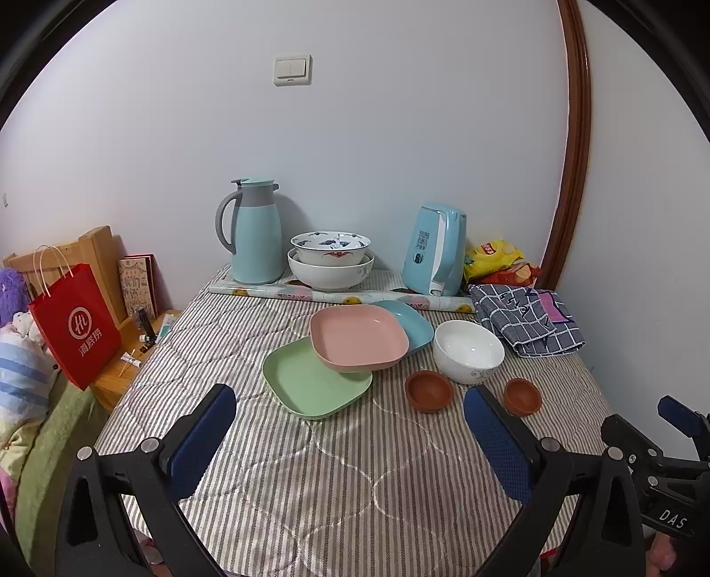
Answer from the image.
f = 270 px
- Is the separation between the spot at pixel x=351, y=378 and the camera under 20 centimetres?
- No
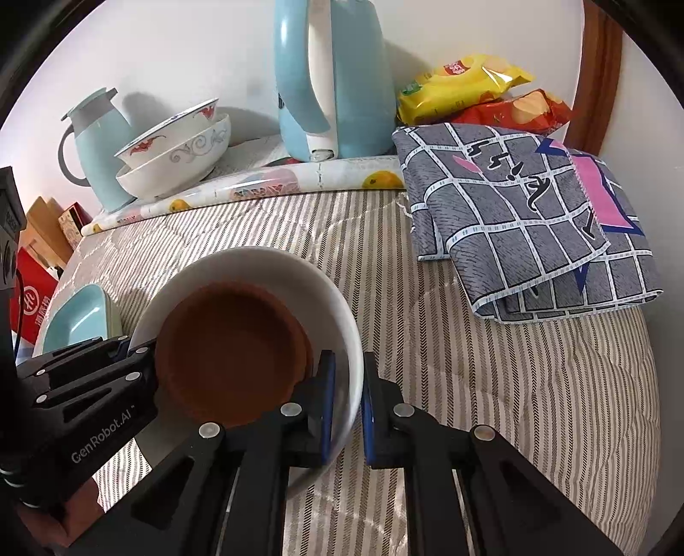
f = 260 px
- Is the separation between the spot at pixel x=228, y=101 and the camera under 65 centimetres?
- Yes
